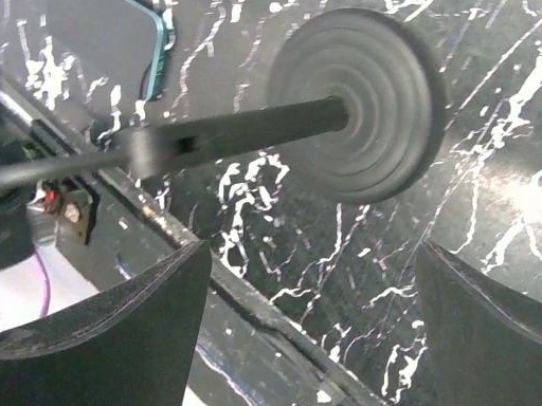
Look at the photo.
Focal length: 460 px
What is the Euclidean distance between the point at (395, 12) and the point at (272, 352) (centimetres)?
Approx. 27.0 centimetres

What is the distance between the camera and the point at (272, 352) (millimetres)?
Approx. 374 millimetres

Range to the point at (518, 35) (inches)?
Approx. 8.0 inches

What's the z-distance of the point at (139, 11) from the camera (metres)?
Approx. 0.348 metres

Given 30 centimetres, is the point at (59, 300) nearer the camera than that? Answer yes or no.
No

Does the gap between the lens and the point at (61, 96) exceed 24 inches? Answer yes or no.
No

